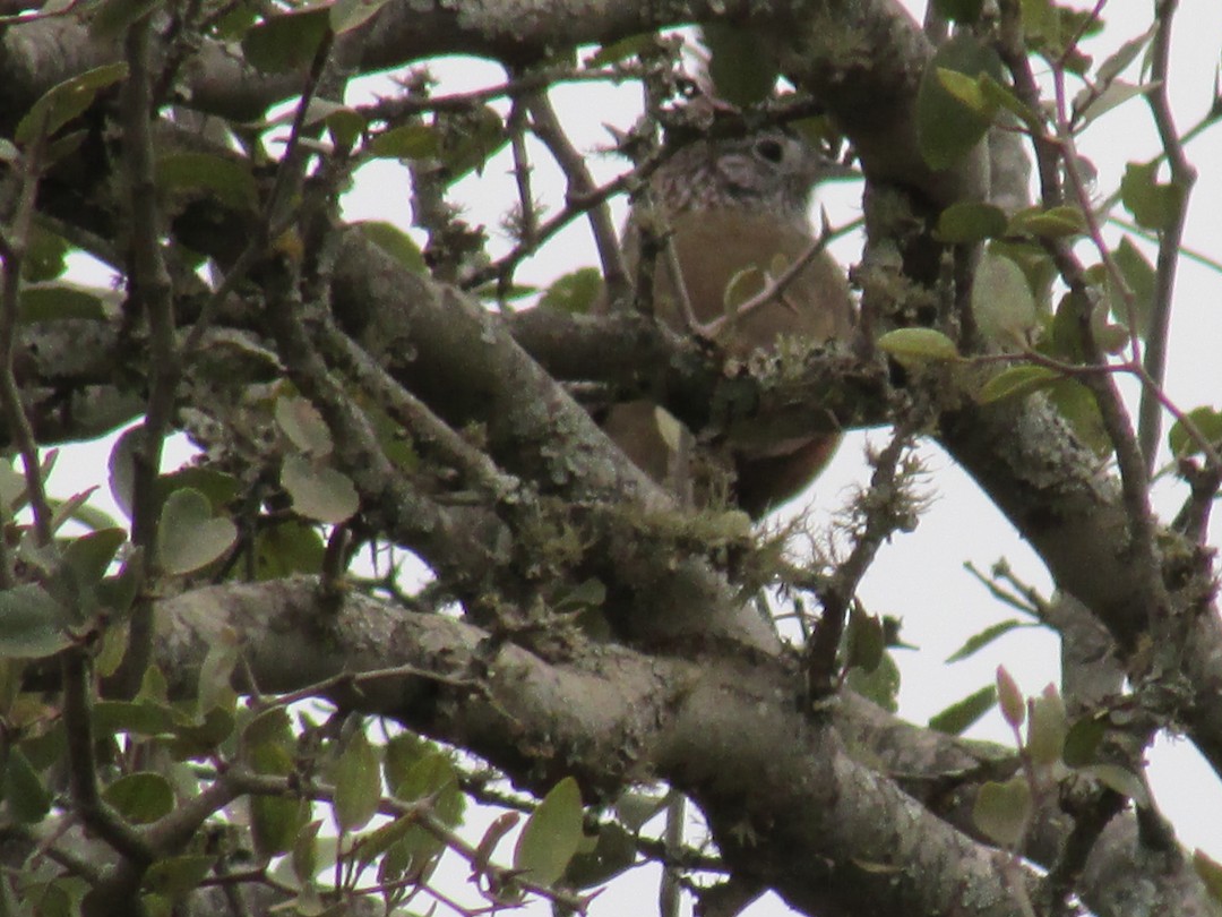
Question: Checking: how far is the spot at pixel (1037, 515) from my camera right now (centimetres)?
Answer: About 50.9 cm.

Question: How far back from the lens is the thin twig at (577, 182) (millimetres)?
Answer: About 526 mm.

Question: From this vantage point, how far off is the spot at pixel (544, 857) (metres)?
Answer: About 0.378 m.

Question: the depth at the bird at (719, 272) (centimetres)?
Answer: About 66.3 cm.

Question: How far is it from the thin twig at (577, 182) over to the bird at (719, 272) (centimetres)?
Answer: About 14.1 cm.

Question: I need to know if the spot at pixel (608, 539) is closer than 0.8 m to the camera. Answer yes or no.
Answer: Yes.

